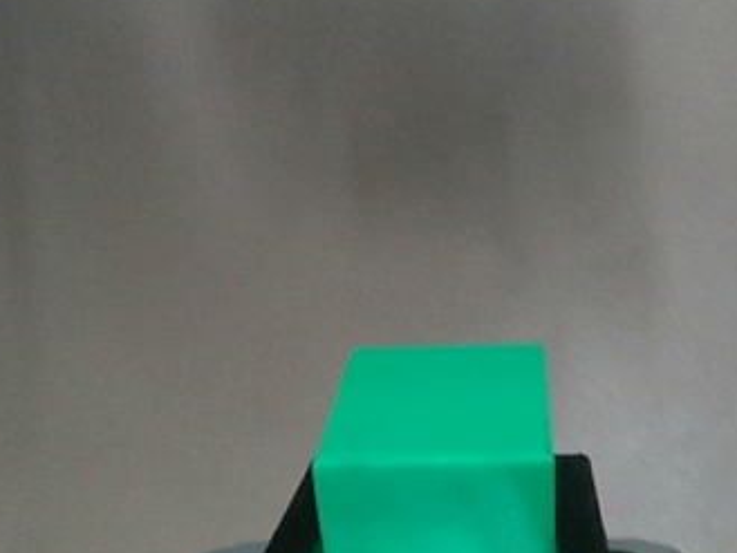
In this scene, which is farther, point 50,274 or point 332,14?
point 50,274

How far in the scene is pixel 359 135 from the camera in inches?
11.33

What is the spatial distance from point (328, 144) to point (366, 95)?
21 millimetres

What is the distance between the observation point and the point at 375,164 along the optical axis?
0.944 ft

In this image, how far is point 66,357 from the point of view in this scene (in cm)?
31.4

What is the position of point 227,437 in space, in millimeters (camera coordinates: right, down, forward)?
(-45, 53, 305)

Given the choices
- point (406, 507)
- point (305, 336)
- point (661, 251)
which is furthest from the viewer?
point (305, 336)

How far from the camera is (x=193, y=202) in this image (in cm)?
30.1

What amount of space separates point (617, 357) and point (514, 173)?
0.225ft

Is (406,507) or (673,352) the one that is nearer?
(406,507)

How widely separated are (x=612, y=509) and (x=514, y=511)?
0.175 meters

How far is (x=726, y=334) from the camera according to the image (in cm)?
27.0

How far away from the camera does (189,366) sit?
0.306m

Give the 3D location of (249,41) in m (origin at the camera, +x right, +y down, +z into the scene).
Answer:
(-0.039, -0.079, 0.292)

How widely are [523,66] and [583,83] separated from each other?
21 mm

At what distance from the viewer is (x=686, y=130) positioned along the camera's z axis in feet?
0.875

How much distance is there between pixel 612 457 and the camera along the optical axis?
0.921 feet

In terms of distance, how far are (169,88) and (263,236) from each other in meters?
0.059

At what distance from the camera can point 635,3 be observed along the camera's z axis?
0.266 metres

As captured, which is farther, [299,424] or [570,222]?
[299,424]

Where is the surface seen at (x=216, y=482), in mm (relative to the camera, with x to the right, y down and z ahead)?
(-49, 67, 308)

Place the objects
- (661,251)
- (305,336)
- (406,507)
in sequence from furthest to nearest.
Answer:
(305,336) > (661,251) > (406,507)

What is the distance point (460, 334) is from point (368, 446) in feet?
0.530
